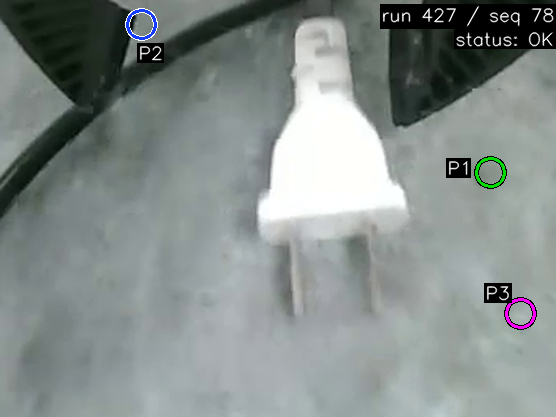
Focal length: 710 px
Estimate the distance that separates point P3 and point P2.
About 10.4 cm apart.

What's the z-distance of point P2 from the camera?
16.3 cm, roughly.

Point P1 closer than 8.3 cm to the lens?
no

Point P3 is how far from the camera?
Point P3 sits about 11.4 cm away.

